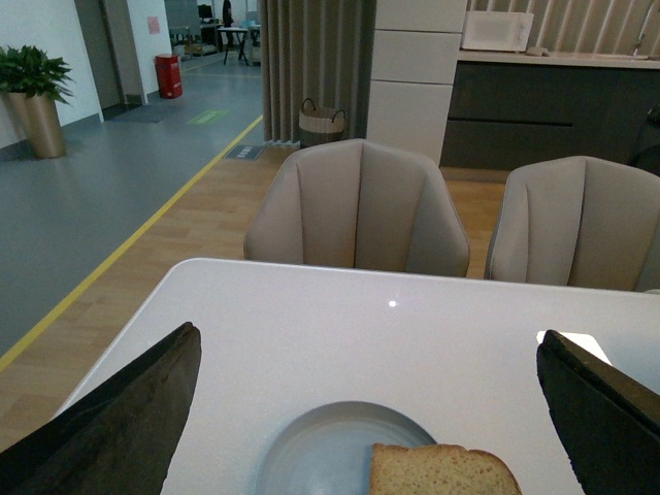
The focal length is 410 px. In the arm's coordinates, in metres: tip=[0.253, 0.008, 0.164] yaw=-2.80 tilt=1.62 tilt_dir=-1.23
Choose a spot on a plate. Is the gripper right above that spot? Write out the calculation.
Plate: pixel (320, 456)
Going straight down, the gripper lands: below the image
Offset right in the image: about -0.009 m
Offset up in the image: about 0.213 m
Image right, in the arm's axes = (cos(yaw), sin(yaw)) = (cos(-2.80), sin(-2.80)) = (-0.942, -0.335)
Image up, in the arm's axes = (-sin(yaw), cos(yaw)) = (0.335, -0.942)
Move = offset right * image right + offset up * image up = -0.009 * (-0.942, -0.335) + 0.213 * (0.335, -0.942) = (0.080, -0.198) m
New position = tip + move = (0.253, 0.008) + (0.080, -0.198) = (0.333, -0.190) m
Length of the move = sqrt(0.080^2 + (-0.198)^2) = 0.214 m
Lined up (within 0.02 m)? 0.214 >= 0.02, so no
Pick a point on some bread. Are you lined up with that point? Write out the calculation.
Bread: pixel (429, 469)
Going straight down, the gripper lands: below the image
Offset right in the image: about 0.098 m
Offset up in the image: about 0.176 m
Image right, in the arm's axes = (cos(yaw), sin(yaw)) = (cos(-2.80), sin(-2.80)) = (-0.942, -0.335)
Image up, in the arm's axes = (-sin(yaw), cos(yaw)) = (0.335, -0.942)
Move = offset right * image right + offset up * image up = 0.098 * (-0.942, -0.335) + 0.176 * (0.335, -0.942) = (-0.033, -0.199) m
New position = tip + move = (0.253, 0.008) + (-0.033, -0.199) = (0.220, -0.191) m
Length of the move = sqrt((-0.033)^2 + (-0.199)^2) = 0.202 m
Lined up (within 0.02 m)? 0.202 >= 0.02, so no
